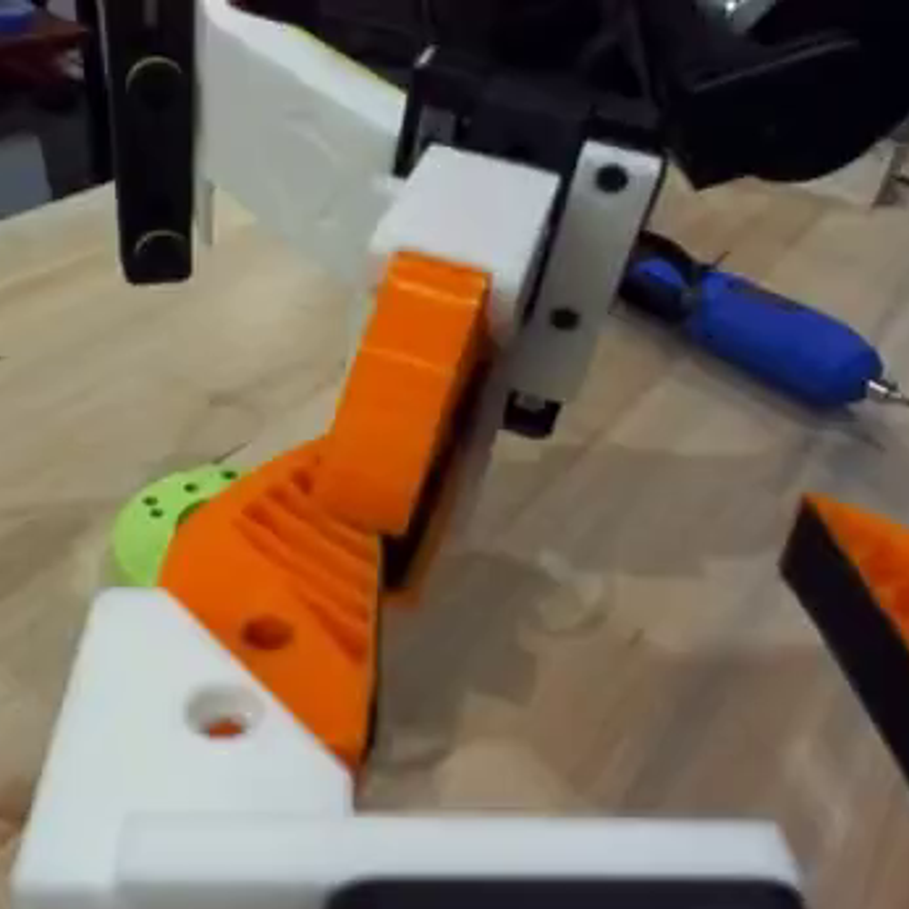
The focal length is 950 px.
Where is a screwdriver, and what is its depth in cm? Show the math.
Position in the image: (771, 336)
Endpoints: (751, 373), (787, 300)
Apparent span = √((787 − 751)² + (373 − 300)²) = 81 px
Physical span ≈ 4.4 cm
Depth = focal length × physical span / apparent span = 950 × 4.4 / 81 = 51.6 cm
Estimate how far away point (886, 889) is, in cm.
30.7
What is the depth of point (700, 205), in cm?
76.7
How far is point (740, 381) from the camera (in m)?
0.55
